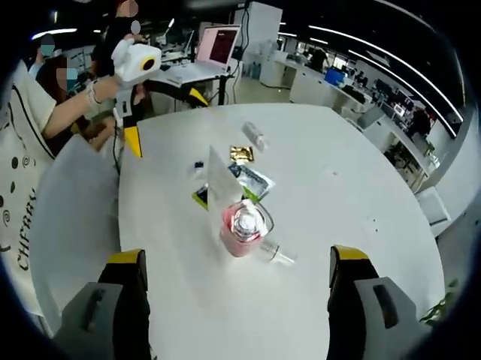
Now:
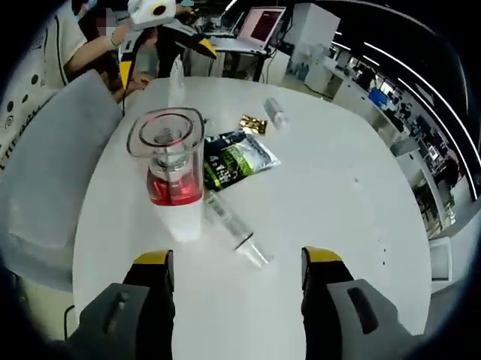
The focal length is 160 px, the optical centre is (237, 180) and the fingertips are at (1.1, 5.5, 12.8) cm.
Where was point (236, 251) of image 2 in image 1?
[271, 261]
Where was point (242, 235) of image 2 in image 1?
[272, 251]
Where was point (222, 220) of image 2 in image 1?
[259, 245]
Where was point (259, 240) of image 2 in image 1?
[285, 249]
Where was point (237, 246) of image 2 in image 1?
[272, 258]
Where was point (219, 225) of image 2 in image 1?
[257, 249]
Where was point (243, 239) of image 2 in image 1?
[274, 252]
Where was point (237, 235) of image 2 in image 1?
[270, 251]
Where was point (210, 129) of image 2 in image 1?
[209, 170]
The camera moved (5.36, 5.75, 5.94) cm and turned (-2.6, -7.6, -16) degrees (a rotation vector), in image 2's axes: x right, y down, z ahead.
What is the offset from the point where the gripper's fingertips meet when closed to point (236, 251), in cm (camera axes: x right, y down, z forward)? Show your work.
Same point in image 1: (271, 261)
Lens distortion: significant, but it mostly cancels in the depth
With the camera's turn undone = (271, 261) rotated by (2.6, 7.6, 16) degrees = (269, 263)
Shift in x = 269 - 236 = 33 px
Pixels from centre = 269 - 237 = 32 px
Depth = (focal length × move right - pixels from centre × move ahead) / shift = (160 × 5.36 - 32 × 5.94) / 33 = (857.6 - 190.08) / 33 = 667.52 / 33 = 20.2 cm
Right of the camera ≈ -0.1 cm
Down from the camera ≈ 9.7 cm
Offset = (right, down, depth) - fingertips = (-0.1, 9.7, 20.2) - (1.1, 5.5, 12.8) = (-1.2, 4.2, 7.4) cm
Between the fingers? no
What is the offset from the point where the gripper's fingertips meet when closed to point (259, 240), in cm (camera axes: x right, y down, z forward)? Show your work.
Same point in image 1: (285, 249)
Lens distortion: too large to triangulate
Estimated depth ≈ 21.1 cm
Right of the camera ≈ 3.1 cm
Down from the camera ≈ 8.4 cm
Offset = (right, down, depth) - fingertips = (3.1, 8.4, 21.1) - (1.1, 5.5, 12.8) = (2.0, 2.9, 8.3) cm
Between the fingers? no
